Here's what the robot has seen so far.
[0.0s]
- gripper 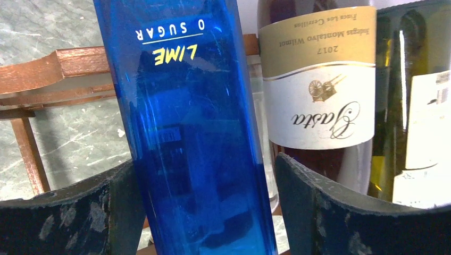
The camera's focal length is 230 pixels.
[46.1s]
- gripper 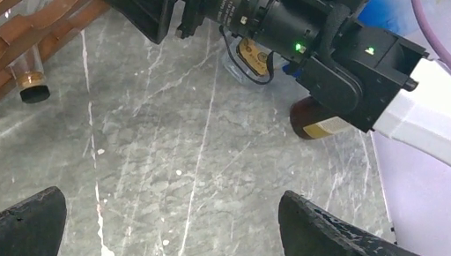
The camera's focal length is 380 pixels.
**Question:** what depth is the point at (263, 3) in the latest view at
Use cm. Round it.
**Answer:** 31 cm

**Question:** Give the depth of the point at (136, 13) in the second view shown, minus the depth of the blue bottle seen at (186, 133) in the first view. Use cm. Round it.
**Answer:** 27 cm

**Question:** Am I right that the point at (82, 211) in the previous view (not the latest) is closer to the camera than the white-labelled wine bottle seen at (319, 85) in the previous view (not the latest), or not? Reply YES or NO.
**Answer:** YES

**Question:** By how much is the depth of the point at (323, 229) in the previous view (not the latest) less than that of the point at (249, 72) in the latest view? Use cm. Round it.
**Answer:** 57 cm

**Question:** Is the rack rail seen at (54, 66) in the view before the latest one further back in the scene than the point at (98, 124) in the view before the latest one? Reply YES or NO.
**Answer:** NO

